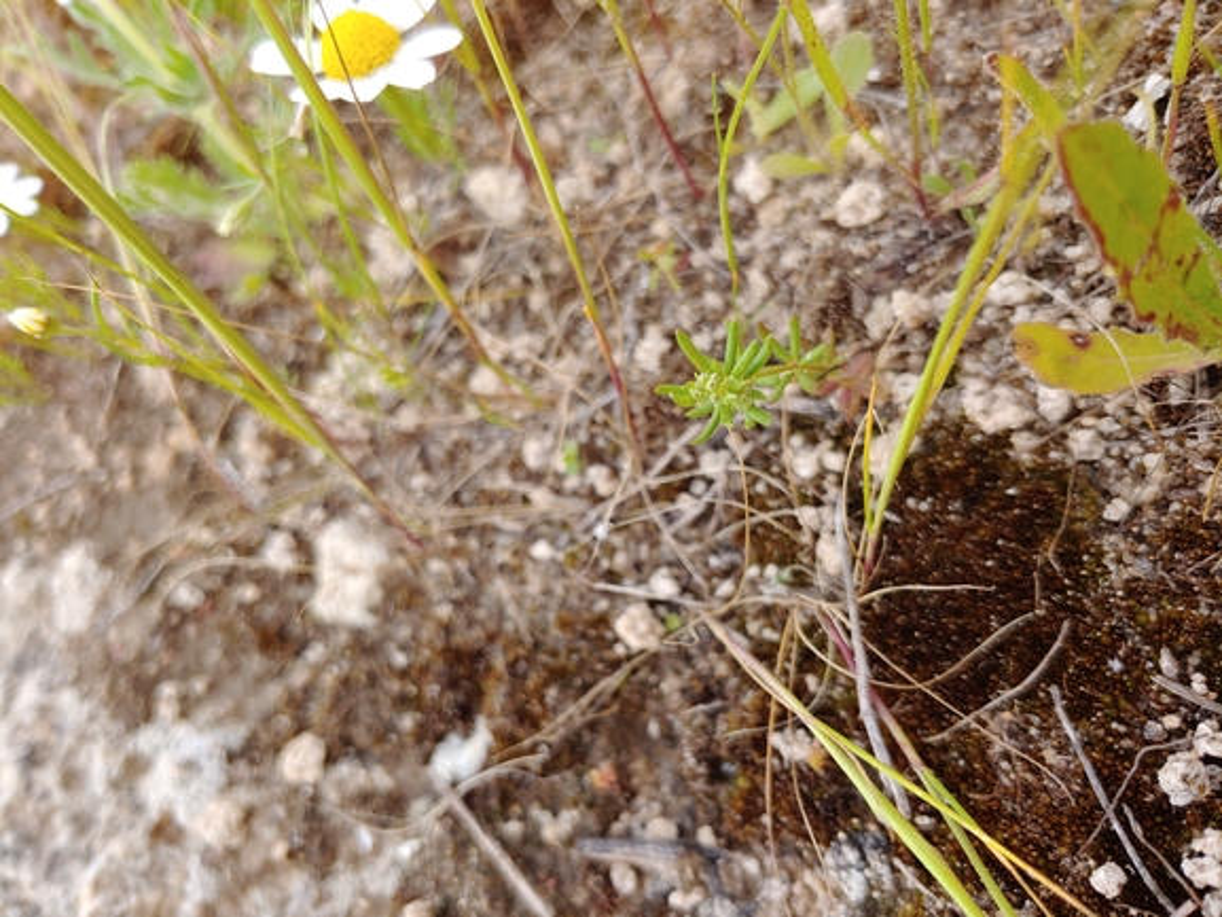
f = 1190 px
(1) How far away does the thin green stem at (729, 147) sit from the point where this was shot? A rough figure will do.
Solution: approximately 12 cm
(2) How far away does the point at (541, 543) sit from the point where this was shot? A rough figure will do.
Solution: approximately 14 cm
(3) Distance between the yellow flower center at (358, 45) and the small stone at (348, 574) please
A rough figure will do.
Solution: approximately 6 cm
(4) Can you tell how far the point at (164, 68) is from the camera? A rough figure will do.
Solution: approximately 14 cm
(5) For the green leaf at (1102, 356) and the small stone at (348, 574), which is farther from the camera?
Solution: the small stone
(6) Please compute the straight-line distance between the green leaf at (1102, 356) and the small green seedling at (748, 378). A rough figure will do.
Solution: approximately 3 cm
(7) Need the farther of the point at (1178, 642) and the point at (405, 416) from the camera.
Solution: the point at (405, 416)
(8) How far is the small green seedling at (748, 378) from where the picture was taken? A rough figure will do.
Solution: approximately 11 cm
